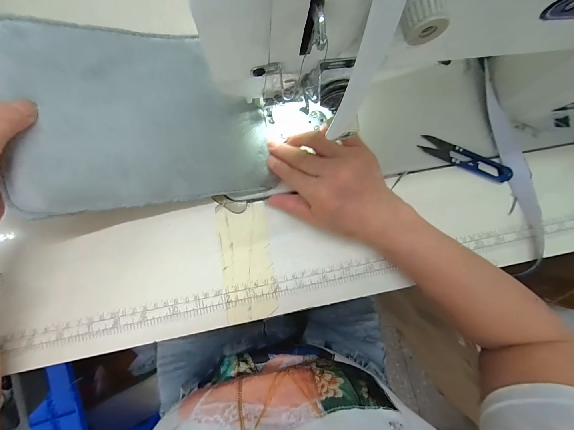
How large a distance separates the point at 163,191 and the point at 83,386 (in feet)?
2.638

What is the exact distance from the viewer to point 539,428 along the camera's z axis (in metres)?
0.186

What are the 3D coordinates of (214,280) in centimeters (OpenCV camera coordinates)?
(-7.4, 6.7, 28.3)

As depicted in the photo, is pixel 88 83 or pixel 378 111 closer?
pixel 88 83

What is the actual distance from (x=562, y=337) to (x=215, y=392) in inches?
12.53

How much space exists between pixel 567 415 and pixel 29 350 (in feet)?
1.446

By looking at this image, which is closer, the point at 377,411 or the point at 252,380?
the point at 377,411

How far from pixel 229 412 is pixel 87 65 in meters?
0.306

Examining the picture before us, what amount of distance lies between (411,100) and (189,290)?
1.040 feet

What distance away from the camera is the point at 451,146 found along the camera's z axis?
309 mm

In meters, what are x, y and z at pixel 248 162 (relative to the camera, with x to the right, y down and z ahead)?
(-0.039, -0.053, 0.278)

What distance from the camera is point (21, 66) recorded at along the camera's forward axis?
21.5cm

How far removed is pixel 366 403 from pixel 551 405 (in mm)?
126

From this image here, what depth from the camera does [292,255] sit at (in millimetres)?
291

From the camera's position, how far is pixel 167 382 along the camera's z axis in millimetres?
425

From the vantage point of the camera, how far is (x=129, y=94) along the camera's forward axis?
9.54 inches

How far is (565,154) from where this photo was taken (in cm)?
33.1

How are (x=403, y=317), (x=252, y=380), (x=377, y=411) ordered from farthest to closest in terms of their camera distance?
1. (x=403, y=317)
2. (x=252, y=380)
3. (x=377, y=411)

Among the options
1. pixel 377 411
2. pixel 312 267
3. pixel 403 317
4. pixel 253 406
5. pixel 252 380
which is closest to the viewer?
pixel 377 411

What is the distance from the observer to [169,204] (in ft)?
0.854

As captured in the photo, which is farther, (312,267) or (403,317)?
(403,317)

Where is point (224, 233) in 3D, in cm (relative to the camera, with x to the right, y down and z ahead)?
(-6.5, 1.9, 28.7)

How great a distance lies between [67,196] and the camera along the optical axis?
218 mm
